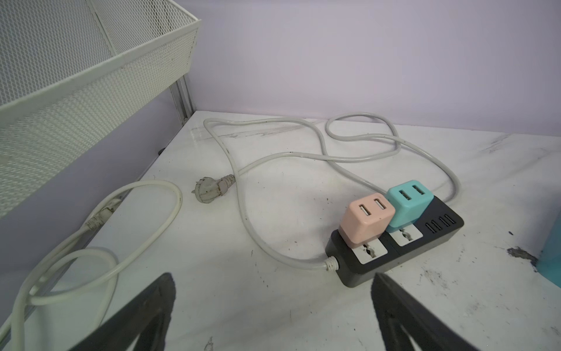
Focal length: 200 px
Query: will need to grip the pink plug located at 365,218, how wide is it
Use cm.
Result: 6 cm
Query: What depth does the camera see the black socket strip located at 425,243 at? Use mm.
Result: 212 mm
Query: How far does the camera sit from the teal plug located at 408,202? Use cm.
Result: 19 cm
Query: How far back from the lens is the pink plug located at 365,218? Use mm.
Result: 178 mm
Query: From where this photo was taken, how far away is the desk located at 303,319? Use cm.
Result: 19 cm
